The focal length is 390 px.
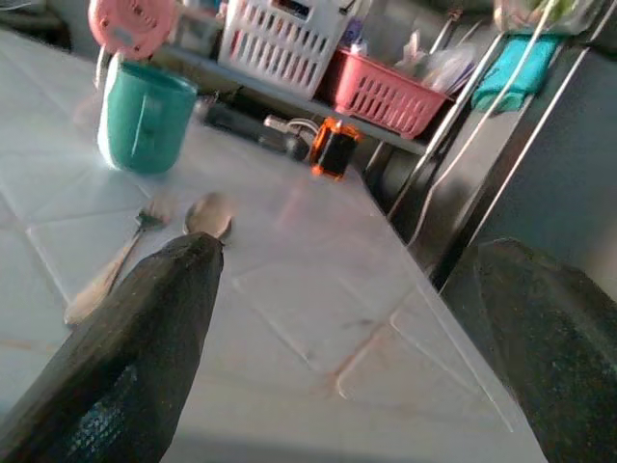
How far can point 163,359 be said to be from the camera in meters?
0.065

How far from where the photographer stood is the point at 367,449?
20.6 centimetres

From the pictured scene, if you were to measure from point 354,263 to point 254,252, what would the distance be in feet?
0.388

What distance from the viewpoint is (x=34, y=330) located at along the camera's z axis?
0.629ft

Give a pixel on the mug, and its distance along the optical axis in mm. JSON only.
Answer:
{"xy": [146, 117], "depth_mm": 347}

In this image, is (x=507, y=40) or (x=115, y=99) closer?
(x=115, y=99)

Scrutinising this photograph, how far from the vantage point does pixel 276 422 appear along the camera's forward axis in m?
0.201

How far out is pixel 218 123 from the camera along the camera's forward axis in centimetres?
66.1

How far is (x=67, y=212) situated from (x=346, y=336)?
0.228m

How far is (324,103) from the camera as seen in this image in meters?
0.875

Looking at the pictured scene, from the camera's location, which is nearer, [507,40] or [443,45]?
[507,40]

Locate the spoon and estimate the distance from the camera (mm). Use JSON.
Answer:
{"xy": [208, 214], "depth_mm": 341}

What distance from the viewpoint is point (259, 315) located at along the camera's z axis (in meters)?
0.271

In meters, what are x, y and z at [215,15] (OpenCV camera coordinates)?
(-0.209, -0.460, 0.860)

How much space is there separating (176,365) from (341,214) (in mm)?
478

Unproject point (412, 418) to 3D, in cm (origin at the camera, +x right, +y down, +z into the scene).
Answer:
(6.3, 12.1, 23.9)

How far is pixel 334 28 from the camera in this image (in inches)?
30.91

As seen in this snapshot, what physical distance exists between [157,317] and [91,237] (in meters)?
0.246

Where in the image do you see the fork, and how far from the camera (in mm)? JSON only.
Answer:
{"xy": [116, 259], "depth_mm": 263}

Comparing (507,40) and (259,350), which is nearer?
(259,350)
